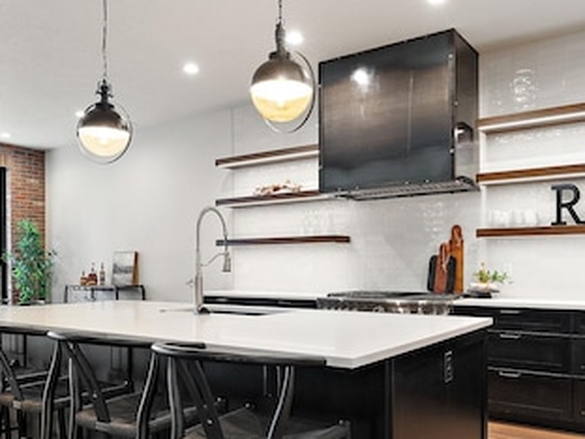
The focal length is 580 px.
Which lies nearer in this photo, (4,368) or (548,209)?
(4,368)

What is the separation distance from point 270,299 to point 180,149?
2668mm

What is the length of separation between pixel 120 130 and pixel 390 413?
2.61 meters

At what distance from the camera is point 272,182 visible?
6316 millimetres

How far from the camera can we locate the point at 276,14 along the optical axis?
4273 millimetres

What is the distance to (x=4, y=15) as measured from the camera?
4292 mm

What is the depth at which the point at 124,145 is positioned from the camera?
151 inches

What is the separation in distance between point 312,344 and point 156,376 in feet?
1.75

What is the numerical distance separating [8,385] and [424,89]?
3.47 metres

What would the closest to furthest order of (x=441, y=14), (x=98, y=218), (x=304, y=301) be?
1. (x=441, y=14)
2. (x=304, y=301)
3. (x=98, y=218)

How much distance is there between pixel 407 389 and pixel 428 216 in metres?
3.22

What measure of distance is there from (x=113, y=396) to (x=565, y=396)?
293cm

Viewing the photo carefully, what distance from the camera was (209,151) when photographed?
6880 millimetres

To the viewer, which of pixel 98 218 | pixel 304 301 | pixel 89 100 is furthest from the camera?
pixel 98 218

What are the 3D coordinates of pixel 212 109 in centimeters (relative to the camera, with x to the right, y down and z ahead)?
(-91, -123, 681)

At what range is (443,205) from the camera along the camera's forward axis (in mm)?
5020

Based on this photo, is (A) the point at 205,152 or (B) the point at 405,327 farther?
(A) the point at 205,152

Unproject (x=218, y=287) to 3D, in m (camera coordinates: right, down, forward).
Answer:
(-0.85, 0.81, 6.72)

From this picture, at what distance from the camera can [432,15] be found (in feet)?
14.0

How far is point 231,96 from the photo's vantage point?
630 centimetres

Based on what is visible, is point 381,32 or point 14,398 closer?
point 14,398

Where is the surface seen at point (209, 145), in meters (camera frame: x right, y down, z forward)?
(-0.97, -0.84, 6.89)

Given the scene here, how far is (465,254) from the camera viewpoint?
16.0 ft
